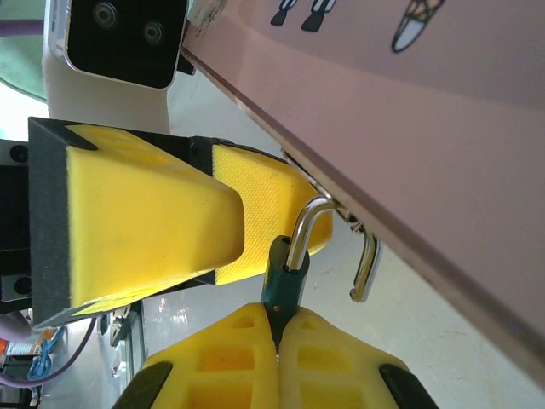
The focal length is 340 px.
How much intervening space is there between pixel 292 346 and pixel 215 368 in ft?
0.054

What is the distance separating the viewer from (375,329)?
0.127 m

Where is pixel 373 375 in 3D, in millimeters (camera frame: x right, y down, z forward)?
(19, 31, 61)

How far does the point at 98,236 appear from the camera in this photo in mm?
68

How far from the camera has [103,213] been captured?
6.8 centimetres

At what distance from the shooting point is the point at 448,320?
10.6 cm

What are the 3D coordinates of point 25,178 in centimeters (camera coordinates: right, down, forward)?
(-8.5, -0.9, 11.5)

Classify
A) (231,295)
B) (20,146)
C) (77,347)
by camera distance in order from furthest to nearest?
(77,347), (231,295), (20,146)

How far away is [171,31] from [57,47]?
0.139ft

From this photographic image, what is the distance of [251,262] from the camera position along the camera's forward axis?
0.112m

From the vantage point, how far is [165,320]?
299 millimetres

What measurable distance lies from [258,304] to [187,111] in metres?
0.368

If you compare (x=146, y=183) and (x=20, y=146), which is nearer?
(x=146, y=183)

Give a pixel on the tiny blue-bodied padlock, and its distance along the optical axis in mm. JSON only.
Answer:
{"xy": [283, 285], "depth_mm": 85}

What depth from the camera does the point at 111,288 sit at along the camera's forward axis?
0.069 m

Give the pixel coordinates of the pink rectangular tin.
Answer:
[442,128]

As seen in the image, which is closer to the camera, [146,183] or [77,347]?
[146,183]

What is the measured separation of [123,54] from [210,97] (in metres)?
0.234

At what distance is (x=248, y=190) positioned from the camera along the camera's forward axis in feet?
0.368
